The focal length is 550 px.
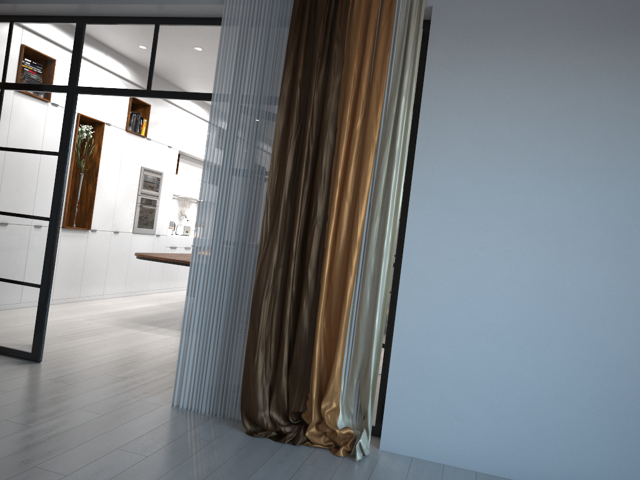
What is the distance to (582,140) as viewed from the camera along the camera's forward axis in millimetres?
3112

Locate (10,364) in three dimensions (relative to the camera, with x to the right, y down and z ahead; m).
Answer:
(-2.30, 1.03, 4.12)

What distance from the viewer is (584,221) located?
3.08 meters

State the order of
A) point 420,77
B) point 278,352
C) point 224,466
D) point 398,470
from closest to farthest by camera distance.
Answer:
point 224,466, point 398,470, point 278,352, point 420,77

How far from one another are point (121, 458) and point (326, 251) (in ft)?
5.04

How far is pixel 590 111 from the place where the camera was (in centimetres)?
311

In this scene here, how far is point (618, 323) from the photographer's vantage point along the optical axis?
3.01 metres

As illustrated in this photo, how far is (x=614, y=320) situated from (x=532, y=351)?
0.46m

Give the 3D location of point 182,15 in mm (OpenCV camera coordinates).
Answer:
(-1006, -1534, 4044)

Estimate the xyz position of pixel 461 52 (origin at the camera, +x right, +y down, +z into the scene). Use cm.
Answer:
(85, -103, 332)

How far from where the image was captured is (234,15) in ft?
12.1

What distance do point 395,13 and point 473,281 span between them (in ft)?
5.54

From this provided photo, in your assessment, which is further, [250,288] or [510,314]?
[250,288]

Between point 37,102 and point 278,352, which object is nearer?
point 278,352

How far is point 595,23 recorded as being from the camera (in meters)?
3.13

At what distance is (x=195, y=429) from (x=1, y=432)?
3.31 ft

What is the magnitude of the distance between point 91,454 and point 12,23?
3560 mm

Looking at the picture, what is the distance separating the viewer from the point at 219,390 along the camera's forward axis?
357 centimetres

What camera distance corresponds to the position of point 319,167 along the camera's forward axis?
3390mm

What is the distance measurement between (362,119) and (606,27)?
57.1 inches

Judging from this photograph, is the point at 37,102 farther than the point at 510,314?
Yes

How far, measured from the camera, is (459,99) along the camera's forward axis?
331cm

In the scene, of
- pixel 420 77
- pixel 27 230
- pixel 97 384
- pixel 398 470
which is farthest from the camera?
pixel 27 230
